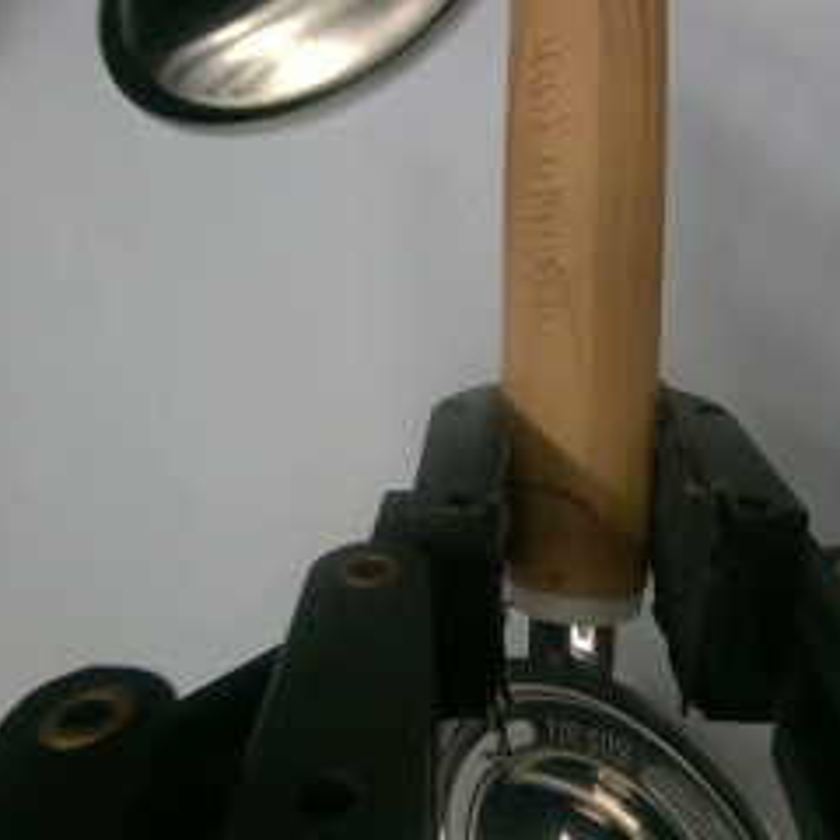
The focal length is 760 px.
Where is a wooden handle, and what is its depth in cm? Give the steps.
Location: (586, 120)
Opposite edges: (505, 311), (659, 311)
Size in pixels = 659 - 505 = 154 px
True size ~ 2.0 cm
Depth = focal length * true size / size in pixels = 760 * 2.0 / 154 = 9.9 cm
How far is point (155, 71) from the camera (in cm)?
23.8
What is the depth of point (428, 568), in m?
0.073
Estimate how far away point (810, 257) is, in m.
0.165
